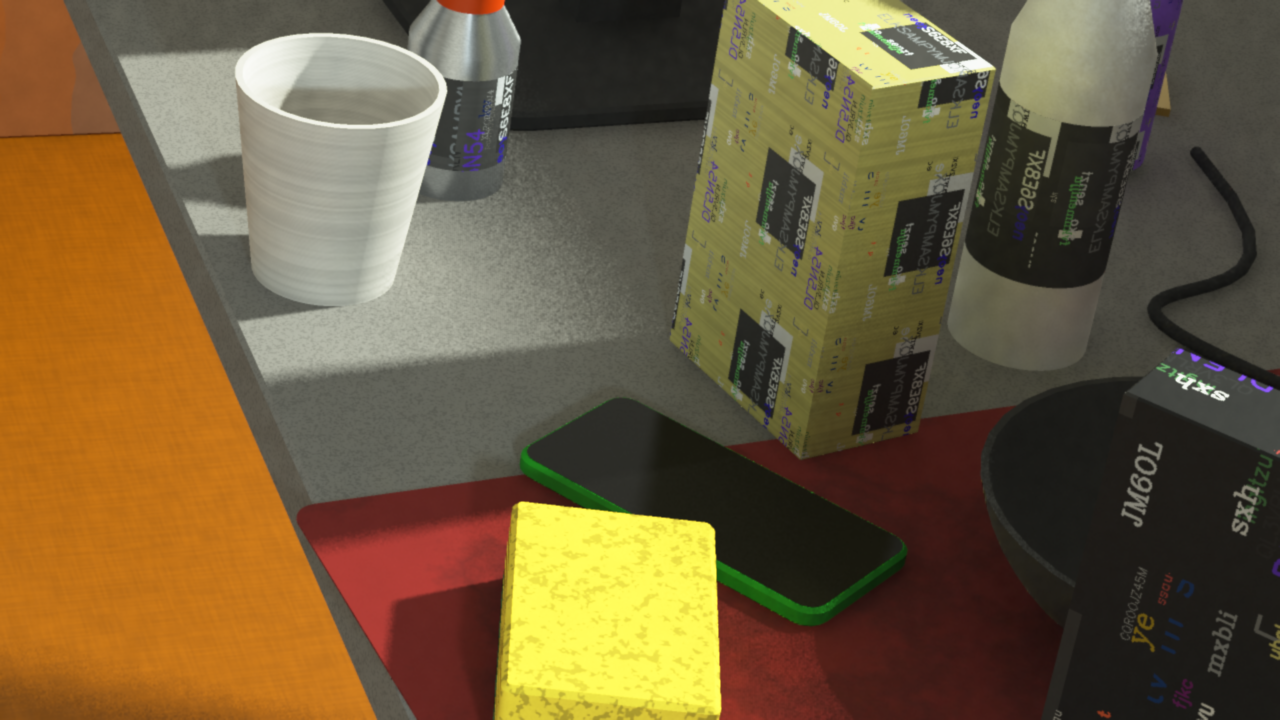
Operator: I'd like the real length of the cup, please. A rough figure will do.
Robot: 11 centimetres
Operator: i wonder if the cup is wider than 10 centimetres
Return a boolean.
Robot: False
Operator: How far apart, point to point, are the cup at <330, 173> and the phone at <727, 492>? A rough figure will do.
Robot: 21 centimetres
